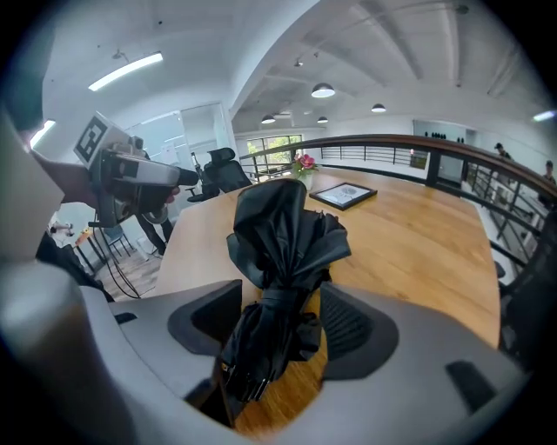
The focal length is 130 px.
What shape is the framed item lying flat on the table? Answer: Rectangular
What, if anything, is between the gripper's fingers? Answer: A bundled-up black item that looks like a folded umbrella is between the fingers.
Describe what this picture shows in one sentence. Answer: A gripper reaches toward a bundled black item on a wooden table, with a framed item and a flower arrangement behind it, in a bright indoor space with railings and ceiling lights.
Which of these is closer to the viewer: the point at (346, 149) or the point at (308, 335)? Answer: It looks like the point at (308, 335) is nearer.
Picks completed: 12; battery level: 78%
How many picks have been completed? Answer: 12 picks
